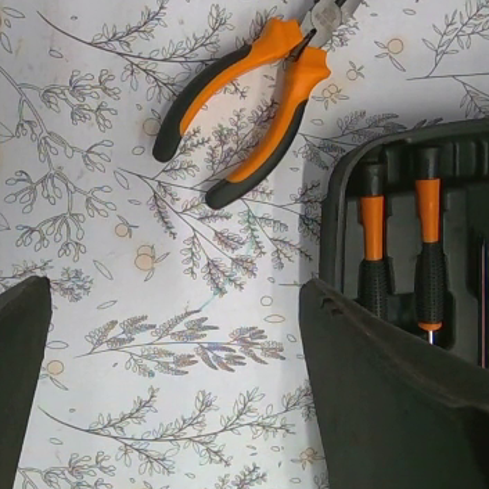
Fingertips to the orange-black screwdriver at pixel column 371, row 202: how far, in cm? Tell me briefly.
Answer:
I estimate 14.7 cm.
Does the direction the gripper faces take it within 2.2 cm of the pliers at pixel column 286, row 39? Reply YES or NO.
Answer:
NO.
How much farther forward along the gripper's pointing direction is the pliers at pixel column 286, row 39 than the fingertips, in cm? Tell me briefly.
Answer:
Around 14.8 cm forward.
